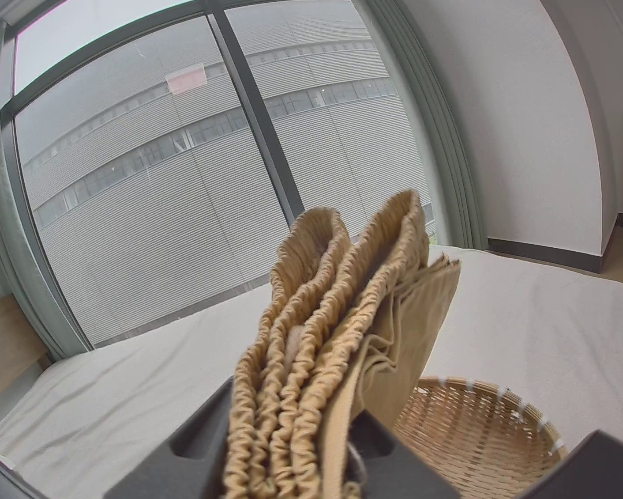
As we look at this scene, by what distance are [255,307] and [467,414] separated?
73.9 centimetres

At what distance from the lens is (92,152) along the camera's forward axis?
78.9 centimetres

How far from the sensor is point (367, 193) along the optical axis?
3.840 ft

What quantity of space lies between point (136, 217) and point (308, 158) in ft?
2.94

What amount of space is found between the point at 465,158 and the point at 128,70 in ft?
6.30

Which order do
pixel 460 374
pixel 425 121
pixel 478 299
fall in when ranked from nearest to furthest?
pixel 460 374 < pixel 478 299 < pixel 425 121

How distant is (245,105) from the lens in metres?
0.97

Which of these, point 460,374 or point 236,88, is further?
point 236,88

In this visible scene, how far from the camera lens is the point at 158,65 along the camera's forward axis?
808 millimetres

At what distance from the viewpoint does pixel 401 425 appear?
23.9 cm

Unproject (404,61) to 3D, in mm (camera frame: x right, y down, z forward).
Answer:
(542, -1026, 1016)

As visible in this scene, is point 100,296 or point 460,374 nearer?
point 460,374

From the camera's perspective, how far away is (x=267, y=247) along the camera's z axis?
114.6 cm

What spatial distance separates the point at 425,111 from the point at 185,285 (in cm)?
157.2

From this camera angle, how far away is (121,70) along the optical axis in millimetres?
744

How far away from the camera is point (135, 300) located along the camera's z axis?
3.132ft

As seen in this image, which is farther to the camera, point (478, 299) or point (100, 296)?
point (100, 296)

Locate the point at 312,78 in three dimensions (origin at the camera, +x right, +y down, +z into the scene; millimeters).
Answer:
(27, -872, 1014)

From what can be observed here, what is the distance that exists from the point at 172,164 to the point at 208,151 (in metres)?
0.19

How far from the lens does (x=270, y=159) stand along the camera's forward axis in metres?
1.01

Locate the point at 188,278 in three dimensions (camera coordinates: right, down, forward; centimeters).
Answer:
(-61.3, 14.6, 103.1)

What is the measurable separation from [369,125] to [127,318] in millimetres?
1648

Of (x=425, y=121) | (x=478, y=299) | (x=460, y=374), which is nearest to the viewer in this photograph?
(x=460, y=374)
